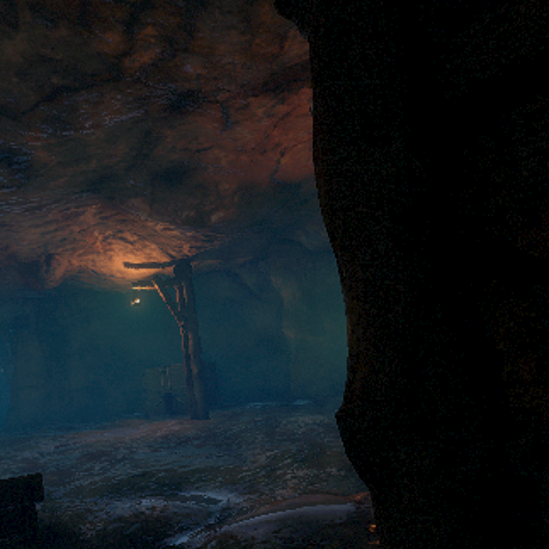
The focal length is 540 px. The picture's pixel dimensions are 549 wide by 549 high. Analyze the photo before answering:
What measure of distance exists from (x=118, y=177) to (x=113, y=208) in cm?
292

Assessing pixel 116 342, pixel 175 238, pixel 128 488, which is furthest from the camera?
pixel 116 342

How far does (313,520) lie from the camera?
418cm

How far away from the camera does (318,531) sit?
3966 mm

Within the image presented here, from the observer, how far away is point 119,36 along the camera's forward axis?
571 cm

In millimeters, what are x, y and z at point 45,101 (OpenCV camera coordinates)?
(-2746, -2046, 6600)

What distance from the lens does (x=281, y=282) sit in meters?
18.6

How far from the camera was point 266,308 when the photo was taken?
21.0 m

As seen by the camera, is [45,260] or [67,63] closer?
[67,63]

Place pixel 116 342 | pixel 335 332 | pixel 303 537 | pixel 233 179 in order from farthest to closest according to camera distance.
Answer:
pixel 116 342 > pixel 335 332 > pixel 233 179 > pixel 303 537

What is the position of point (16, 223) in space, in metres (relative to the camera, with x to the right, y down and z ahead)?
(-6.09, -1.17, 12.78)

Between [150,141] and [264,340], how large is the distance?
13780mm

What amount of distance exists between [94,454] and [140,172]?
540 centimetres

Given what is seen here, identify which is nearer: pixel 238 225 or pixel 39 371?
pixel 238 225

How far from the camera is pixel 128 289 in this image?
18.5 meters

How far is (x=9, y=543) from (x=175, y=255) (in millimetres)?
11826

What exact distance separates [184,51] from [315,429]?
7.07m

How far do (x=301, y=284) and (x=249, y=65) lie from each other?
12.1 metres

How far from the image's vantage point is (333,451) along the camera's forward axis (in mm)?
7106

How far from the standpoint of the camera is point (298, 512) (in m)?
4.42

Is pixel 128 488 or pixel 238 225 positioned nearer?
pixel 128 488

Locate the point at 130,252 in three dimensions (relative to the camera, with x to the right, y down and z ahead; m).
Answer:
(-4.00, -0.57, 14.98)

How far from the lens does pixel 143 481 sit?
699 centimetres
